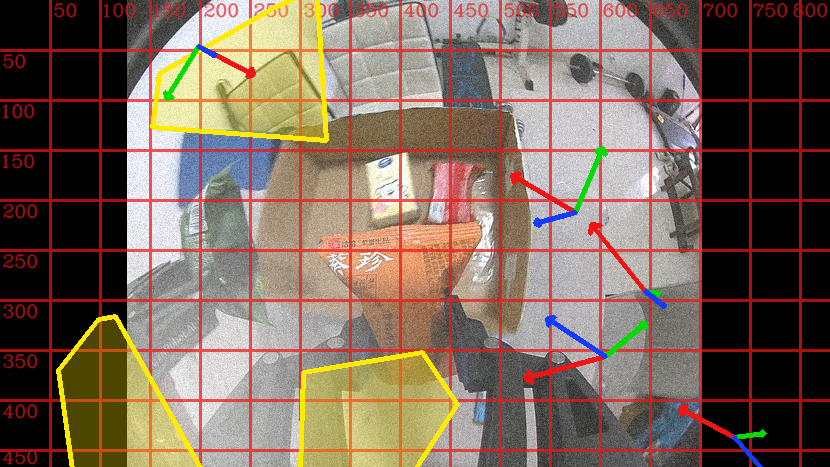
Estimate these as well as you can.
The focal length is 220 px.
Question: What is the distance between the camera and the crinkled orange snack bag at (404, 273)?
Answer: 9.2 cm

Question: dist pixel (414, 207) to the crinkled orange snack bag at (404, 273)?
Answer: 22.1 cm

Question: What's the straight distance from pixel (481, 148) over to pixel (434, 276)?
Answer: 28.1 cm

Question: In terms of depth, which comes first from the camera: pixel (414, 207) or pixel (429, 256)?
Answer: pixel (429, 256)

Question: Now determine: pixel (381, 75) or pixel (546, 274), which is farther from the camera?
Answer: pixel (381, 75)

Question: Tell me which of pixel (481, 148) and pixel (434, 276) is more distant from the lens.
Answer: pixel (481, 148)

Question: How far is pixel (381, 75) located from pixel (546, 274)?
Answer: 87.2 cm

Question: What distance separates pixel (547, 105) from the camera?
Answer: 108.4 cm

